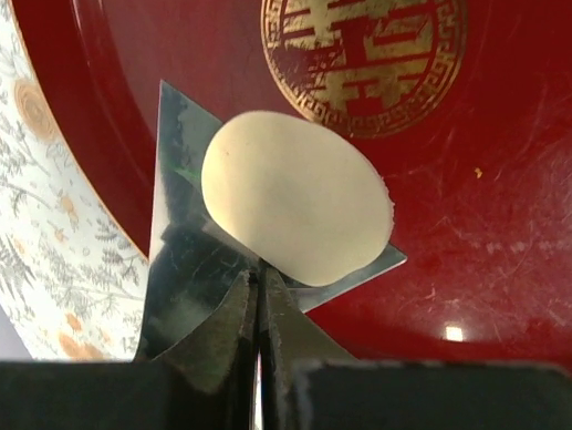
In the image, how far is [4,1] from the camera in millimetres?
246

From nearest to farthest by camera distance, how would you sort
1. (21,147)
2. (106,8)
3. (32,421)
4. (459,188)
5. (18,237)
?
(32,421)
(459,188)
(106,8)
(21,147)
(18,237)

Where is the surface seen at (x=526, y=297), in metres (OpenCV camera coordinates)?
(0.084, 0.029, 0.171)

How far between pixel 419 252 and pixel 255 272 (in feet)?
0.242

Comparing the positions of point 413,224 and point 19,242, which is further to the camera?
point 19,242

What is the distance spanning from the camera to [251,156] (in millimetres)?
126

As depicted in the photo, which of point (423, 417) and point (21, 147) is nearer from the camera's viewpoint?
point (423, 417)

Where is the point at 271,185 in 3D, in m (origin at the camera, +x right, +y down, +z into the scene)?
(-0.004, -0.008, 0.129)

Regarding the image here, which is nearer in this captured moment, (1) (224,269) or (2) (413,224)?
(1) (224,269)

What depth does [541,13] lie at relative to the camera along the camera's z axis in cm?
12.8

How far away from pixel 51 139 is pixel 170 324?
0.179 meters

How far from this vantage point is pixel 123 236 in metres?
0.298

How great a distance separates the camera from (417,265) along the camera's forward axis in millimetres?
189

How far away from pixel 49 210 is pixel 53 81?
0.464 feet

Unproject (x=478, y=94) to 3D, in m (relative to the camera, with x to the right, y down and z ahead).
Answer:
(0.057, -0.036, 0.146)

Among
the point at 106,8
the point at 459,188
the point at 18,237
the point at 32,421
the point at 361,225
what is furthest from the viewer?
the point at 18,237

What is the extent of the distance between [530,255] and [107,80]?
0.196 m

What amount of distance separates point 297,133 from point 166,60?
0.106 metres

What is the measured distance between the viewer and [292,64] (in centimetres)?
17.3

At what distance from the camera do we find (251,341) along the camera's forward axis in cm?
9.1

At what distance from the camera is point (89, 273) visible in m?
0.348

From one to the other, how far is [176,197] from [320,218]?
5.0 centimetres

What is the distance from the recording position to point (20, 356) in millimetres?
564
